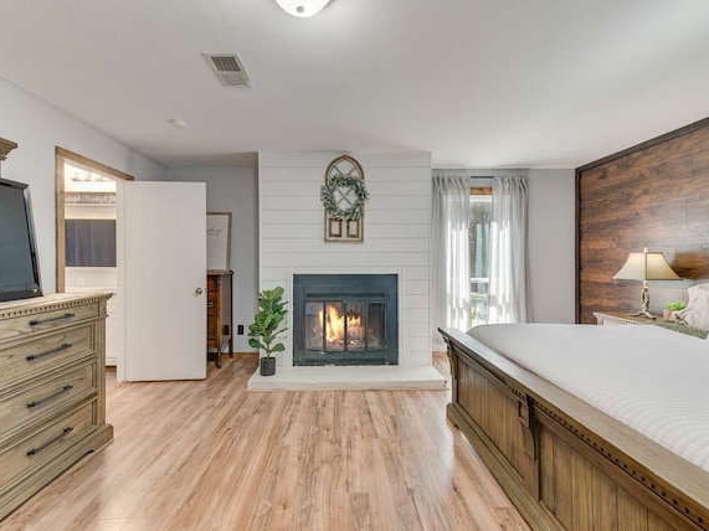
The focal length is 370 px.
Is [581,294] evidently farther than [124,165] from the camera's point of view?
Yes

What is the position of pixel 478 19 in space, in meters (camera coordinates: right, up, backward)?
(0.60, 1.20, -1.84)

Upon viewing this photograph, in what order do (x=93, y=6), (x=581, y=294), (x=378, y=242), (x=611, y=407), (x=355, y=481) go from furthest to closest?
(x=581, y=294) > (x=378, y=242) > (x=355, y=481) > (x=93, y=6) > (x=611, y=407)

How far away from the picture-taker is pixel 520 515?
1.83 metres

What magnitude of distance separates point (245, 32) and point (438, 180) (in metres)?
3.41

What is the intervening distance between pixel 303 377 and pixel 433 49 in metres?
2.99

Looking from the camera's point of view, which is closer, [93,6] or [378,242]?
[93,6]

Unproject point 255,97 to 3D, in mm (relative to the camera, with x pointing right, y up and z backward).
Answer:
(-726, 1223, -2700)

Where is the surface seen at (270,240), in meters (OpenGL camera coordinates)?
(-0.93, 0.28, -4.05)

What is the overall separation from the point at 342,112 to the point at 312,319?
219cm

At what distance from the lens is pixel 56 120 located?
282cm

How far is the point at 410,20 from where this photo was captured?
6.06ft

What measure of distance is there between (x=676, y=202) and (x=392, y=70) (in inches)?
122

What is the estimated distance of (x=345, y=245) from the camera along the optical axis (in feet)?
13.6

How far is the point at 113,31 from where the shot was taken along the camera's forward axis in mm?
1879

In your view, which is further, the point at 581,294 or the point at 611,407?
the point at 581,294

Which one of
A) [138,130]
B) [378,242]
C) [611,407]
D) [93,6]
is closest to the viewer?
[611,407]

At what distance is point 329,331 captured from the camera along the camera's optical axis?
416 centimetres

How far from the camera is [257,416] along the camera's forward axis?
2.98 meters

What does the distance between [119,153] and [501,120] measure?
365 centimetres

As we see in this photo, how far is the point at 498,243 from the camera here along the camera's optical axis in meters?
4.95

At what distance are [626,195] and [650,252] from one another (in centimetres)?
72

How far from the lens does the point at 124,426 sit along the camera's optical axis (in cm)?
278
